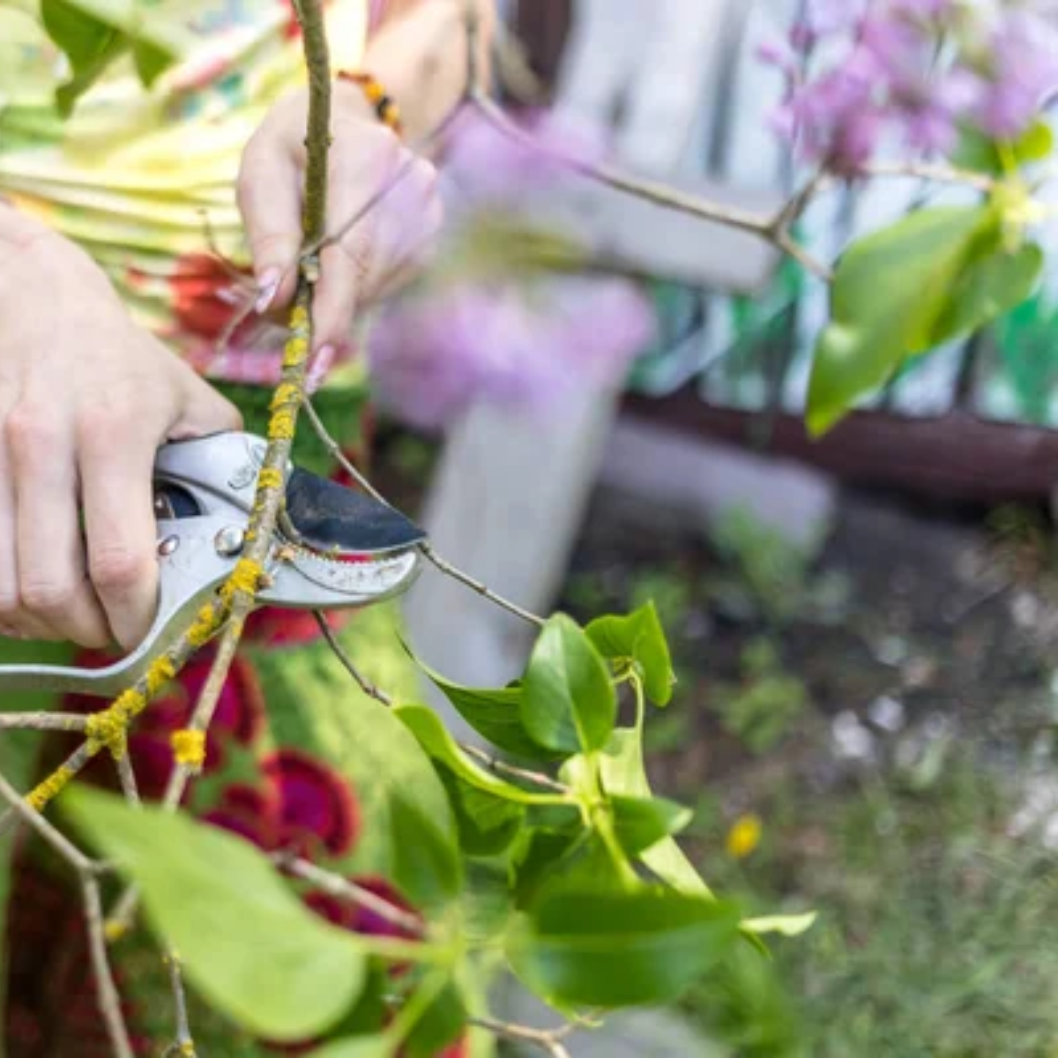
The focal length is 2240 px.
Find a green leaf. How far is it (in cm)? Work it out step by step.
Location: (228, 919)
Edge pixels: (75, 789), (339, 1017)
Apparent size = √((339 − 75)² + (1017 − 789)²) = 349 px
Physical size ≈ 7.6 cm
Depth = focal length × physical size / apparent size = 2240 × 7.6 / 349 = 48.8 cm
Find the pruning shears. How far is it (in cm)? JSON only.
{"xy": [189, 569], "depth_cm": 78.5}
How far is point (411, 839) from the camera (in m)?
0.555
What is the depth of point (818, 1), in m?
0.974
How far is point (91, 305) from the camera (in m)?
0.821
